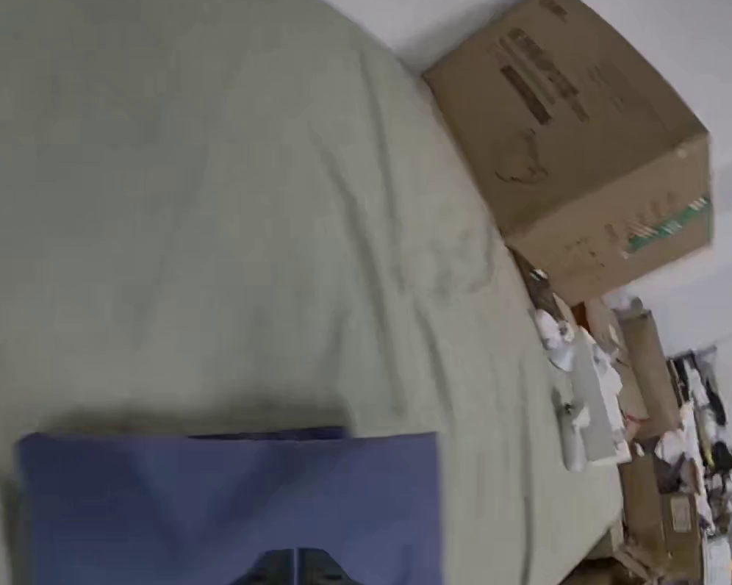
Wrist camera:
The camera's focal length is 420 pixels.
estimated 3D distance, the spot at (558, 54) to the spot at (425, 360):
87.2 cm
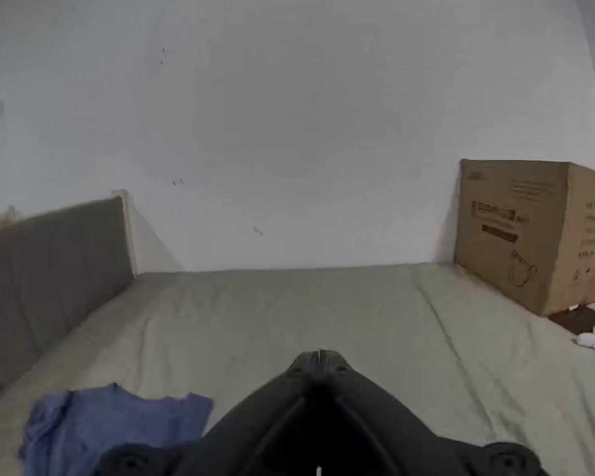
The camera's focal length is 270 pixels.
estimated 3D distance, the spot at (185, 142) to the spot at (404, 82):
94.8 cm
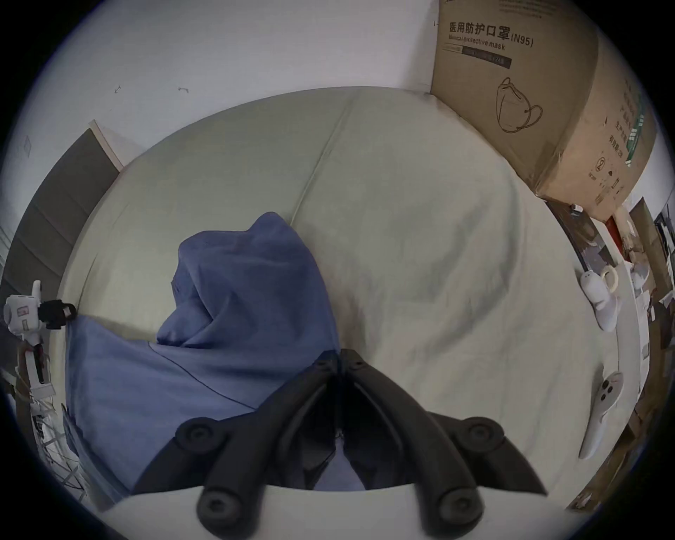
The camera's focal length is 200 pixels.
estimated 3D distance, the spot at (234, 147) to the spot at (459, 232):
39.3 cm
